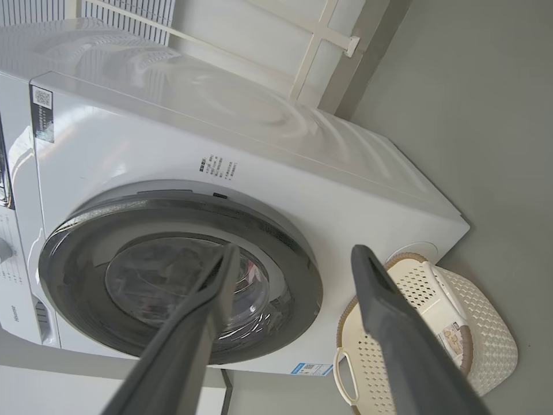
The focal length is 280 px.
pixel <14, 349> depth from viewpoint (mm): 1491
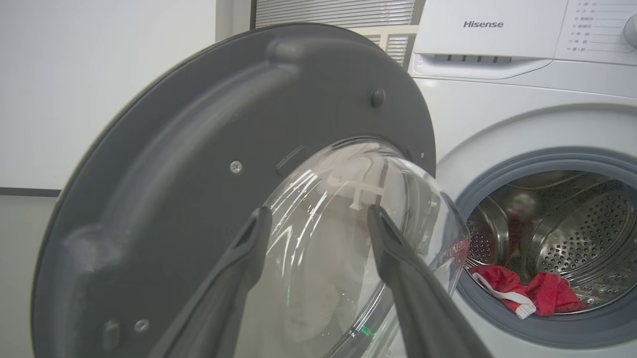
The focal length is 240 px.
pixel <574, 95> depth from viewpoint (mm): 298
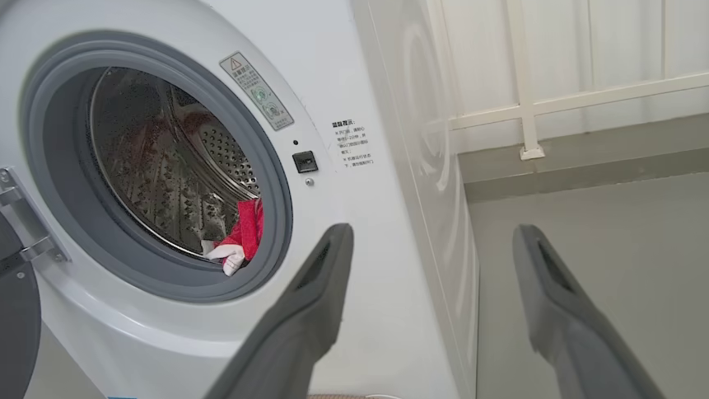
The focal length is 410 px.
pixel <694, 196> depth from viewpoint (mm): 839
